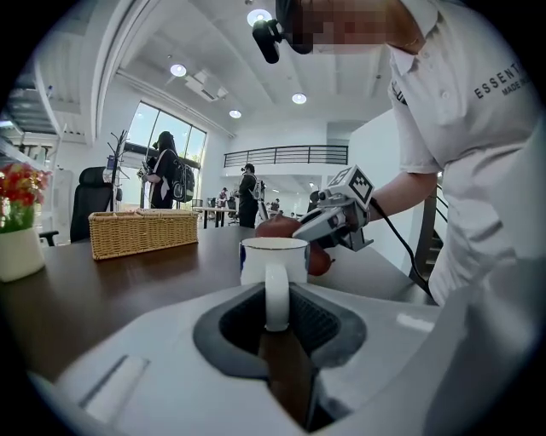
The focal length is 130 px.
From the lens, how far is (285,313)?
8.9cm

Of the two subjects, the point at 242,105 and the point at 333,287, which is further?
the point at 242,105

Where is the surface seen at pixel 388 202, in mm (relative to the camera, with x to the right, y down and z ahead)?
(253, -35, 225)

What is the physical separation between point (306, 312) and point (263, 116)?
6.703 meters

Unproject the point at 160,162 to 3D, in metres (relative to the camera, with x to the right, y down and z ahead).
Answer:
(-0.952, -0.474, 0.815)

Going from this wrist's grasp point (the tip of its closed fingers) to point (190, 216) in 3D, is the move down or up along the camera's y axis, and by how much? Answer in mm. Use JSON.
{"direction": "up", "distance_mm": 58}

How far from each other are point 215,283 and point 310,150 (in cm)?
524.0

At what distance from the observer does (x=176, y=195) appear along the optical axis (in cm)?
90.8

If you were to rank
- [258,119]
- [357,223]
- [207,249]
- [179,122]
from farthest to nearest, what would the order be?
[258,119] > [179,122] > [207,249] > [357,223]

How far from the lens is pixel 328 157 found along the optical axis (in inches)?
168.52

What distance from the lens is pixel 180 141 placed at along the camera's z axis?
152.66 inches

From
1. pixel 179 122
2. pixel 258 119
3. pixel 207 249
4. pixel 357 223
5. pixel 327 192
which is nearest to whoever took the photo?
pixel 357 223

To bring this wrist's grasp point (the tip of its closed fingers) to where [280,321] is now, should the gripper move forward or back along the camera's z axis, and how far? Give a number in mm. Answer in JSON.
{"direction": "back", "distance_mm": 21}

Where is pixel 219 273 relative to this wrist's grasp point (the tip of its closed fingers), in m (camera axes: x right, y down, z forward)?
(-0.114, 0.056, 0.118)

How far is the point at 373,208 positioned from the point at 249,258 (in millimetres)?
273

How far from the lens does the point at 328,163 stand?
168.33 inches

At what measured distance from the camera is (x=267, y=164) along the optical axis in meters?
5.078

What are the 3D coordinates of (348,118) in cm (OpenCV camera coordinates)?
(288.7, -387.4, 379.1)

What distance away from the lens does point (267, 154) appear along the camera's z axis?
5047mm

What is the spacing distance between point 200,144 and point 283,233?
629.8 cm

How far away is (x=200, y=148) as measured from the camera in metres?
4.640

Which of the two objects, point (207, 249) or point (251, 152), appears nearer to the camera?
point (207, 249)

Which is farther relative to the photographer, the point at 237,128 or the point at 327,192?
the point at 237,128

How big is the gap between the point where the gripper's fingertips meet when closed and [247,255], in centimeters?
3.7

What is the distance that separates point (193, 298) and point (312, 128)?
19.194ft

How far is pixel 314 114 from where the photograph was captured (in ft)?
13.611

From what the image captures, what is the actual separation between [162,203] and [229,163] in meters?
5.551
